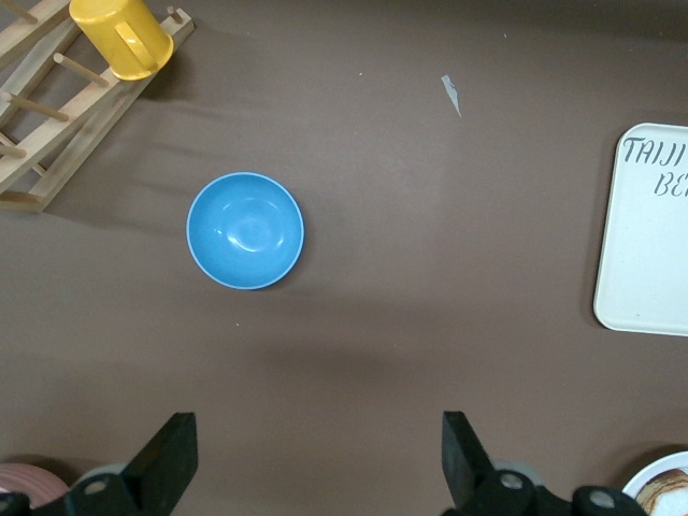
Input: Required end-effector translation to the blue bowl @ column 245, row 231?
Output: 12 cm left, 7 cm up and 36 cm forward.
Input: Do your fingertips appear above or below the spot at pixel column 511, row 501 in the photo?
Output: Above.
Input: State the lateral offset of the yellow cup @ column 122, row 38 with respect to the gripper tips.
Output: 21 cm left.
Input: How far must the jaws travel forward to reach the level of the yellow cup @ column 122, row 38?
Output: 26 cm.
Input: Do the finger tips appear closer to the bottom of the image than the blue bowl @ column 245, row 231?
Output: Yes.
